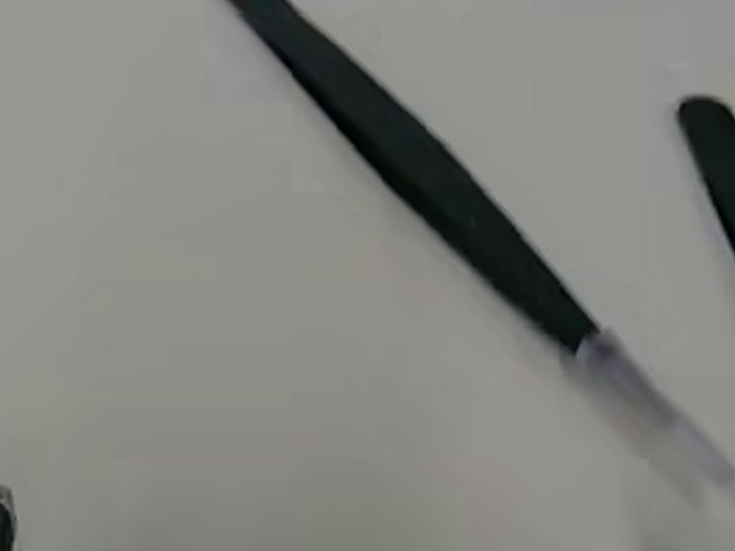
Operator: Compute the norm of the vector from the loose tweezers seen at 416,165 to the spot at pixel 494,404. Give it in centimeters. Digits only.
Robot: 4.2
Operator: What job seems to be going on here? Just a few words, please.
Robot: Unclear, perhaps handling slim black tools
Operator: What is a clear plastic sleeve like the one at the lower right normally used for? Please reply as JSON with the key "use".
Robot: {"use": "covering and protecting the tip of a tool"}
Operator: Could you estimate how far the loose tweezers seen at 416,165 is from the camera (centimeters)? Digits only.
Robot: 15.8
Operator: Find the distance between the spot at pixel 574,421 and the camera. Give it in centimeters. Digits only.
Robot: 12.9
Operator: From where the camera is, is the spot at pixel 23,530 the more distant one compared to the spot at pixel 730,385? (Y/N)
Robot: N.
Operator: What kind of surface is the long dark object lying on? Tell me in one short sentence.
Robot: It is lying on a plain, pale grey surface.
